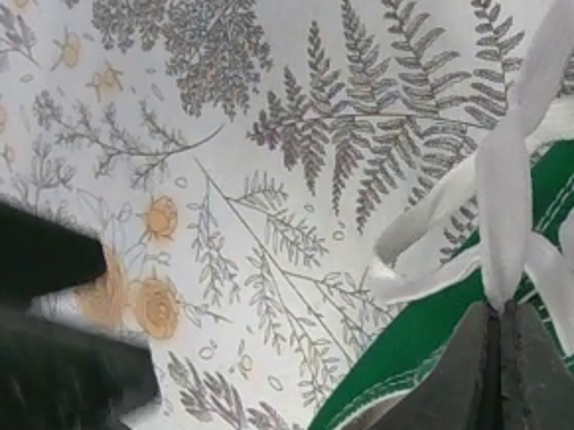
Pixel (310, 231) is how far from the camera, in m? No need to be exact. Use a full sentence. The distance from the camera to pixel (310, 231) is 0.32 metres.
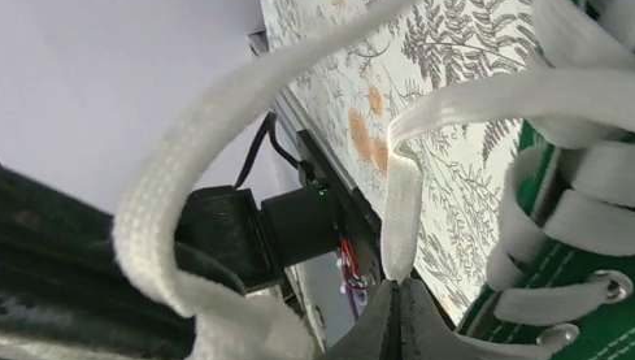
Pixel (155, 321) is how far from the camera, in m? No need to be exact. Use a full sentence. The distance from the camera to pixel (155, 321) is 0.07 metres.
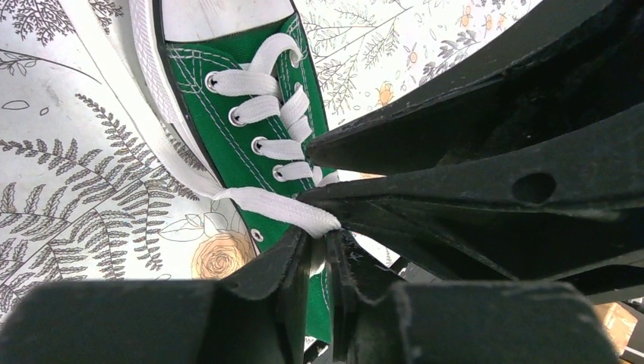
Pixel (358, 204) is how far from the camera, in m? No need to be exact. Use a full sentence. The distance from the camera to pixel (358, 204) is 0.11 metres.
